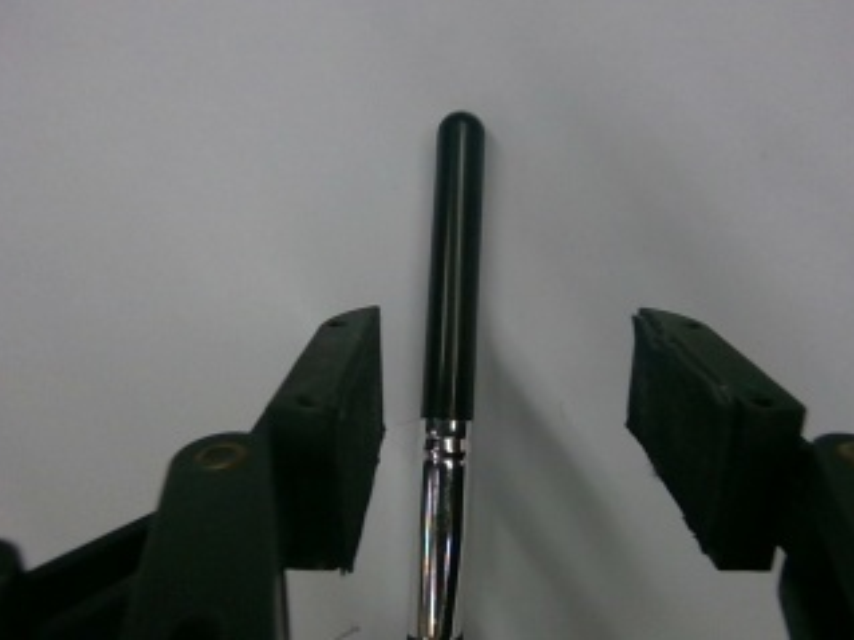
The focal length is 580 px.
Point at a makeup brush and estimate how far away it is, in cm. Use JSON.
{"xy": [451, 285], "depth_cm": 13.3}
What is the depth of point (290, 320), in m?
0.142
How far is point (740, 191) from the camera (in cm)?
14.5
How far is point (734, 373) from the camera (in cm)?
7.7
